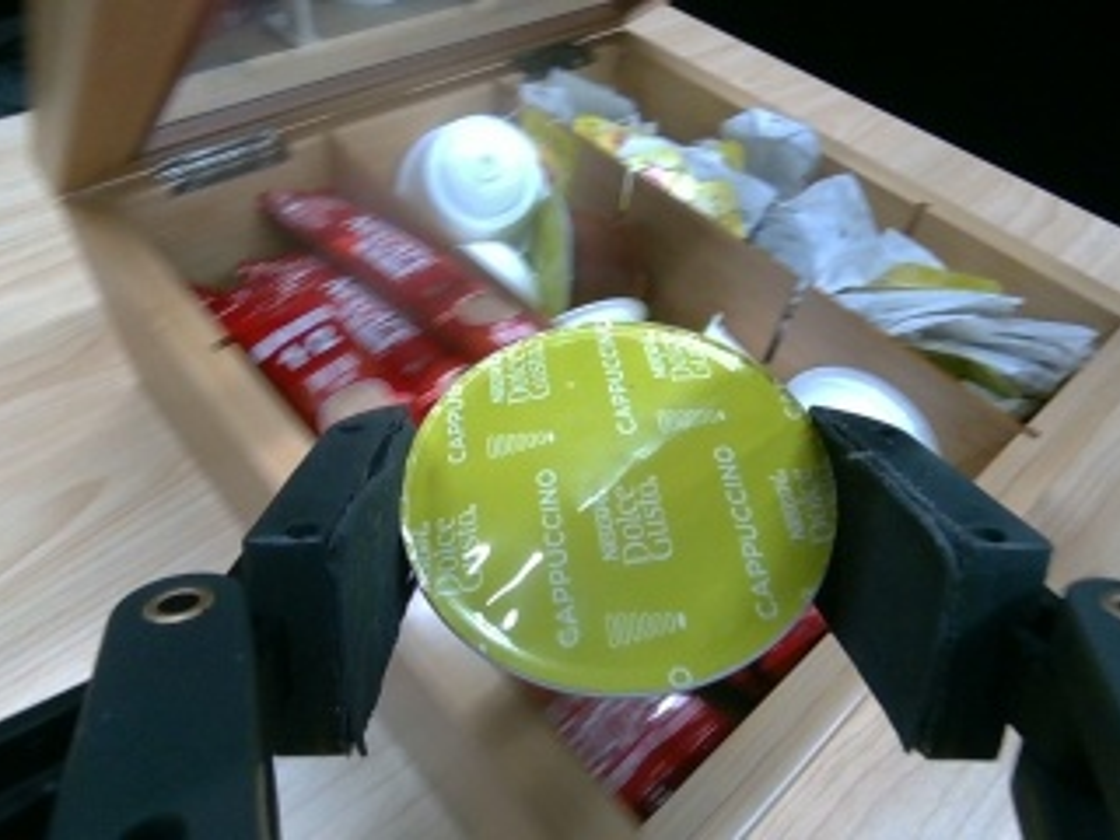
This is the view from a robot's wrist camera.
In the picture, would the round yellow-lidded coffee capsule be moved right or left to get to the lid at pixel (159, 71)?
Left
Which vertical direction in the image is the lid from the round yellow-lidded coffee capsule? Answer up or down.
Up
At a 3 cm opening, is the round yellow-lidded coffee capsule narrow enough for the gripper fingers? Reply YES or NO.
NO
